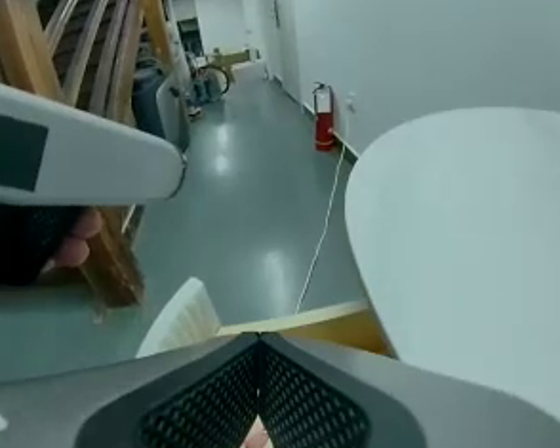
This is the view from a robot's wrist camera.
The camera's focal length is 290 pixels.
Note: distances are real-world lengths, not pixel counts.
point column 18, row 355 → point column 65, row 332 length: 26.0 centimetres
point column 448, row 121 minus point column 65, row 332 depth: -71.7 centimetres
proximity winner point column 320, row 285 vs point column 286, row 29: Point column 320, row 285
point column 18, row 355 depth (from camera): 93.5 centimetres
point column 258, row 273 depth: 123.2 centimetres
